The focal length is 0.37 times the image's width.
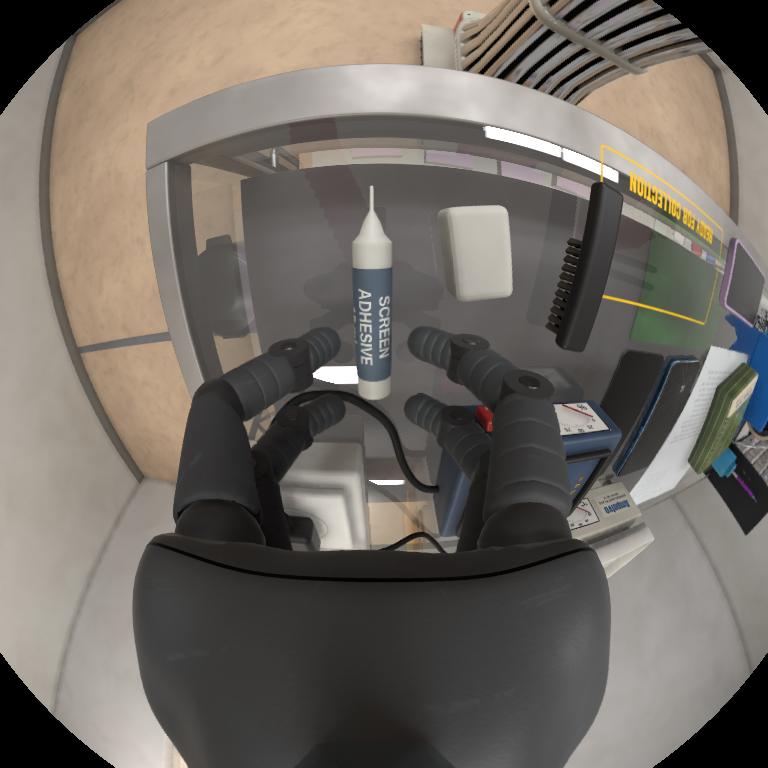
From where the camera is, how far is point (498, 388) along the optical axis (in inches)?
3.32

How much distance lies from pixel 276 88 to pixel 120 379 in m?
1.792

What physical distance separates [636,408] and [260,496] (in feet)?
1.002

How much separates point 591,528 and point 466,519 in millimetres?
244

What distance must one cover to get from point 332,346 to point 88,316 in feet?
5.956

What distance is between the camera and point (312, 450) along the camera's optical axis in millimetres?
190

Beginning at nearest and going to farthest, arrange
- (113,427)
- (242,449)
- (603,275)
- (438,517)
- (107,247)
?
(242,449) < (603,275) < (438,517) < (107,247) < (113,427)

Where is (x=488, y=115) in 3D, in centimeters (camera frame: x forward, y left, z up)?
(9.1, -5.4, 13.8)

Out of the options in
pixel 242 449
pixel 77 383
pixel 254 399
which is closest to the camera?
pixel 242 449

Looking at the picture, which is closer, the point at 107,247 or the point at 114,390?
the point at 107,247

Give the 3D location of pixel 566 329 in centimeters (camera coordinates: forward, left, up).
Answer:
(13.2, -10.1, 3.0)

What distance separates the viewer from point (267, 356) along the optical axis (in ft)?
0.310

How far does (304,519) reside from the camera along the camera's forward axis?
0.178m

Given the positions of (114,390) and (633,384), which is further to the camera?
(114,390)

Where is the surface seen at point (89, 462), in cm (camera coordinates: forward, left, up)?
(104.6, 188.8, -50.3)

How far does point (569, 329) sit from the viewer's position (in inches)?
5.13

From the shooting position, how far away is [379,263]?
121mm

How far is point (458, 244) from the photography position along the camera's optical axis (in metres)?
0.109

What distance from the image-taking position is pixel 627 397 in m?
0.186

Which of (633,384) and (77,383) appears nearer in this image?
(633,384)

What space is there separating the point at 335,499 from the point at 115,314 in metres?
1.566

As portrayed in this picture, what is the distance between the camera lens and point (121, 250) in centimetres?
77.1

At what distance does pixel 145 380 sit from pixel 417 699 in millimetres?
1694
